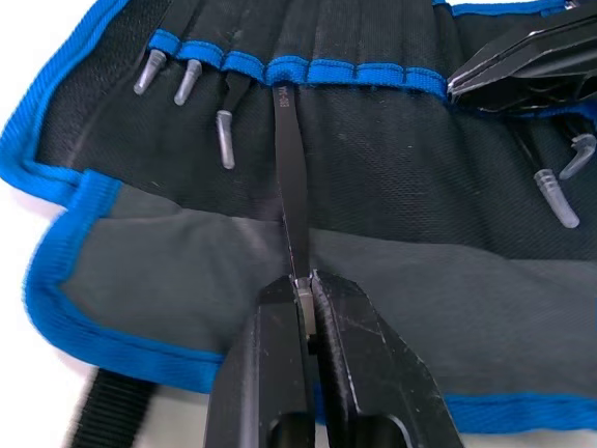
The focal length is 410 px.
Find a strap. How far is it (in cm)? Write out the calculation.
Pixel: (110, 421)
Opposite edges: (80, 415), (135, 435)
Apparent size = √((135 - 80)² + (435 - 415)²) = 59 px
True size ≈ 1.4 cm
Distance from the camera = focal length · true size / apparent size = 410 · 1.4 / 59 = 9.7 cm
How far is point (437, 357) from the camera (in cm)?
10.3
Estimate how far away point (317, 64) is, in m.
0.168
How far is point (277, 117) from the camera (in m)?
0.146
